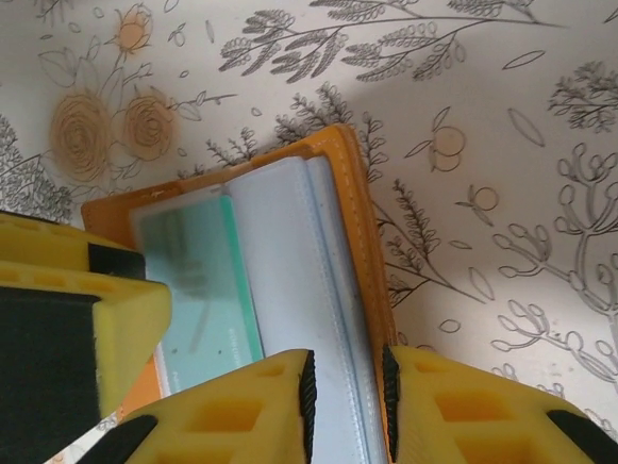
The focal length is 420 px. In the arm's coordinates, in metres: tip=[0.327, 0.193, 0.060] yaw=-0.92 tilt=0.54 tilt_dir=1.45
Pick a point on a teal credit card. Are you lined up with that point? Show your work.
Teal credit card: pixel (189, 243)
Where the gripper would land: (401, 308)
Gap right in the picture ≈ -0.077 m
Gap up in the picture ≈ 0.019 m
Picture right, in the arm's axes = (cos(yaw), sin(yaw)) = (cos(-0.92), sin(-0.92)) = (0.606, -0.796)
Picture up, in the arm's axes = (-sin(yaw), cos(yaw)) = (0.796, 0.606)
Move = gap right × picture right + gap up × picture up = -0.077 × (0.606, -0.796) + 0.019 × (0.796, 0.606) = (-0.032, 0.073) m
Target = tip + move = (0.327, 0.193) + (-0.032, 0.073) = (0.295, 0.266) m
Length of the move = √((-0.032)² + 0.073²) = 0.080 m
Lined up (within 0.02 m)? 0.080 ≥ 0.02, so no
